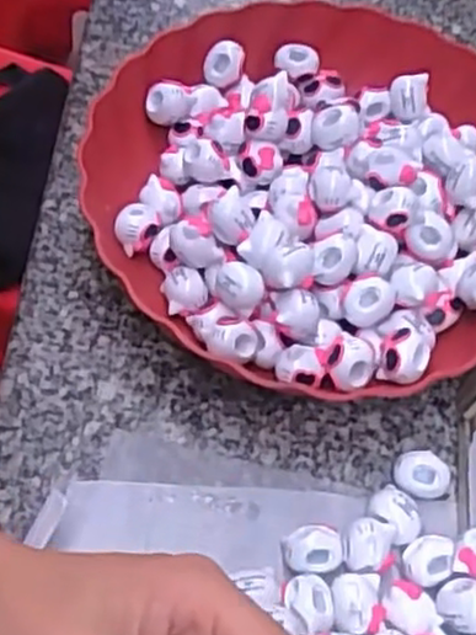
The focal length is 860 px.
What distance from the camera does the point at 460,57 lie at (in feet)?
1.690

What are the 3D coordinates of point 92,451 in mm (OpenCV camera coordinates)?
(-70, 64, 407)

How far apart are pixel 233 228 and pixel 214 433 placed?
0.102 metres

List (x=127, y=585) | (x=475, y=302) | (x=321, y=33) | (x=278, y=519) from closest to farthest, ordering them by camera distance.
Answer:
(x=127, y=585) < (x=278, y=519) < (x=475, y=302) < (x=321, y=33)

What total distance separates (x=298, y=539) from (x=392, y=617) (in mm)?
50

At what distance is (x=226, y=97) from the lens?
1.675 ft

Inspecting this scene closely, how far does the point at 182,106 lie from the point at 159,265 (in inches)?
3.87

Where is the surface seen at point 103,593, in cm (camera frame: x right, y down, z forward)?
(-3.7, 7.6, 23.2)

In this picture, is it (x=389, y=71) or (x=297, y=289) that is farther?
(x=389, y=71)

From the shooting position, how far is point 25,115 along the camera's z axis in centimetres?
81.4

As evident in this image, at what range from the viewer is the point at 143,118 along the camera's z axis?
1.611 ft

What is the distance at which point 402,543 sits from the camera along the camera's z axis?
0.382m

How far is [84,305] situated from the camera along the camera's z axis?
448 millimetres

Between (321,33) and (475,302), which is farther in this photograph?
(321,33)

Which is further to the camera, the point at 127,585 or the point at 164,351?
the point at 164,351

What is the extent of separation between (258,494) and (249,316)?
8.6 centimetres

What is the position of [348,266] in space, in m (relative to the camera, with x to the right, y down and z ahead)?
(0.055, -0.025, 0.428)

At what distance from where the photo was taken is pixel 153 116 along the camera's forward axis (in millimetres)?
489

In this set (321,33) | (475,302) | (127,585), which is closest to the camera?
(127,585)

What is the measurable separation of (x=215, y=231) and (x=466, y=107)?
18.3cm

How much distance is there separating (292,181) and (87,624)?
279 mm

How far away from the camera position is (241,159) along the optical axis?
0.471 metres

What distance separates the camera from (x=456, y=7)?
0.619 meters
